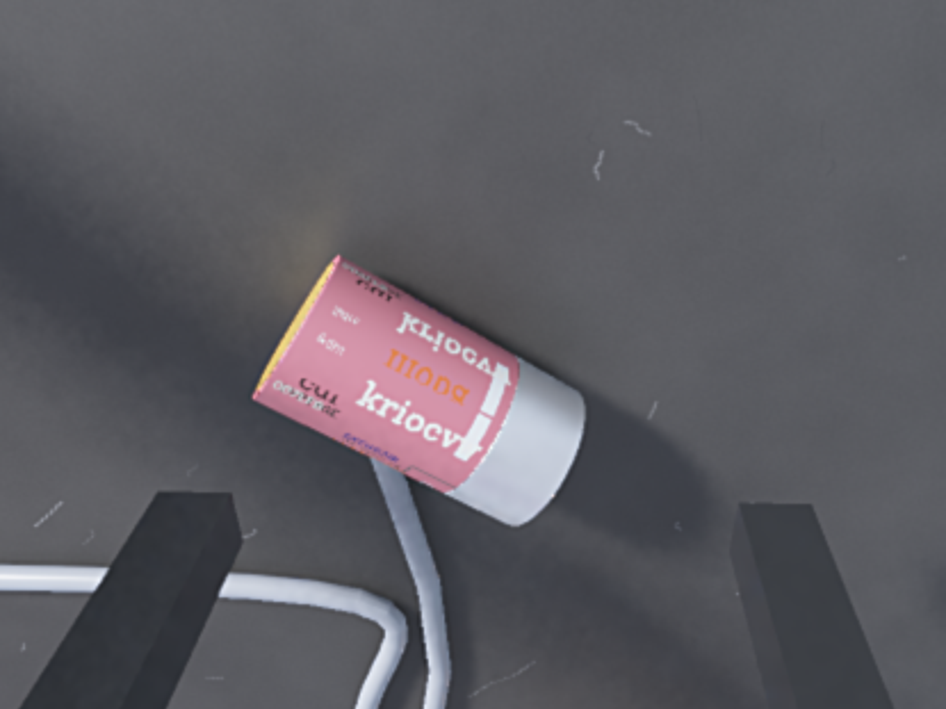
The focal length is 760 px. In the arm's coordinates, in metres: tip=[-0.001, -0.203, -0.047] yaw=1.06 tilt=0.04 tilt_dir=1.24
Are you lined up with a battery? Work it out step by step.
Battery: pixel (425, 395)
Going straight down, the gripper lands at: (489, 455)
Offset right in the image ≈ -0.012 m
Offset up in the image ≈ 0.013 m
Image right, in the arm's axes = (cos(yaw), sin(yaw)) = (cos(1.06), sin(1.06)) = (0.489, 0.872)
Image up, in the arm's axes = (-sin(yaw), cos(yaw)) = (-0.872, 0.489)
Move = offset right * image right + offset up * image up = -0.012 * (0.489, 0.872) + 0.013 * (-0.872, 0.489) = (-0.017, -0.004) m
Target = tip + move = (-0.001, -0.203) + (-0.017, -0.004) = (-0.018, -0.207) m
Length of the move = sqrt((-0.017)^2 + (-0.004)^2) = 0.017 m
Lined up (within 0.02 m)? 0.017 < 0.02, so yes
